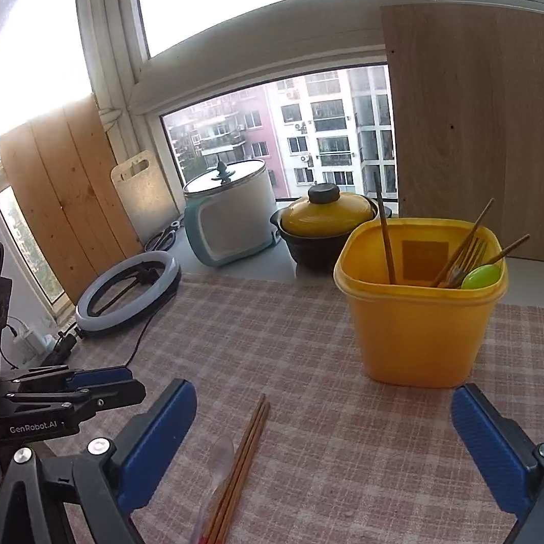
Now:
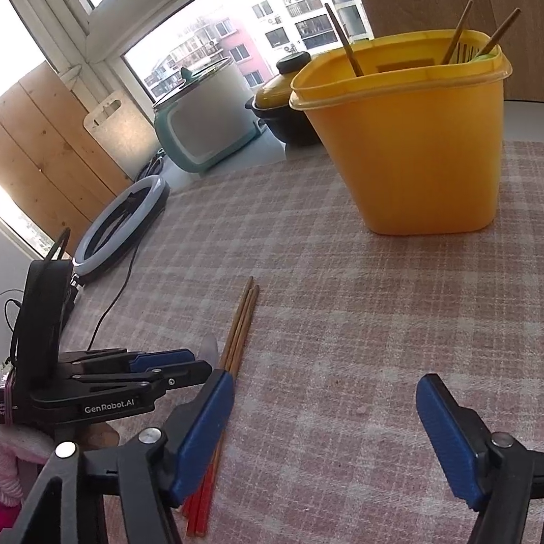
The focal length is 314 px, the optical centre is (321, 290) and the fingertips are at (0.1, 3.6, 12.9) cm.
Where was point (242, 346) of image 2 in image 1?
[253, 451]
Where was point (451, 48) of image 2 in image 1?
[465, 242]
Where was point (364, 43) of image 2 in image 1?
[397, 217]
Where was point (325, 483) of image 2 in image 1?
out of view
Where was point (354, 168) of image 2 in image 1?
[370, 338]
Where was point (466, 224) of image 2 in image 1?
[445, 383]
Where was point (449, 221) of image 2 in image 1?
[432, 380]
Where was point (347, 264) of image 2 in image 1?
[346, 401]
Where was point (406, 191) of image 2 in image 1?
[405, 359]
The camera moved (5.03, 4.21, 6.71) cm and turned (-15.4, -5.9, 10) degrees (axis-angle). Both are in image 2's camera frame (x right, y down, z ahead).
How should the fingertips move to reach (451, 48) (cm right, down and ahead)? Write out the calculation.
In image 1: (465, 242)
Lens distortion: too large to triangulate
Depth by eye ≈ 17.0 cm
Right of the camera ≈ 9.9 cm
Down from the camera ≈ -18.5 cm
Offset = (right, down, depth) - fingertips = (9.9, -18.5, 17.0) - (0.1, 3.6, 12.9) = (9.8, -22.1, 4.1) cm
Between the fingers? no
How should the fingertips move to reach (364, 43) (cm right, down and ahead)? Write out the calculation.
In image 1: (397, 217)
Lens distortion: too large to triangulate
Depth by eye ≈ 20.0 cm
Right of the camera ≈ 3.6 cm
Down from the camera ≈ -20.7 cm
Offset = (right, down, depth) - fingertips = (3.6, -20.7, 20.0) - (0.1, 3.6, 12.9) = (3.5, -24.3, 7.1) cm
Between the fingers? no
